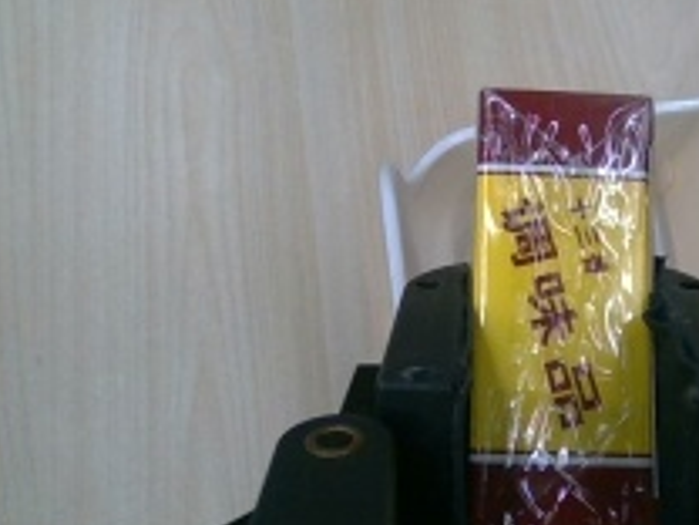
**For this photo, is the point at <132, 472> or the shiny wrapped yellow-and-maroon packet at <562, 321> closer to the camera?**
shiny wrapped yellow-and-maroon packet at <562, 321>

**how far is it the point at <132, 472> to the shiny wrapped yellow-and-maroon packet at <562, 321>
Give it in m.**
0.186

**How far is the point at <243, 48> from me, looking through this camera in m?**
0.266

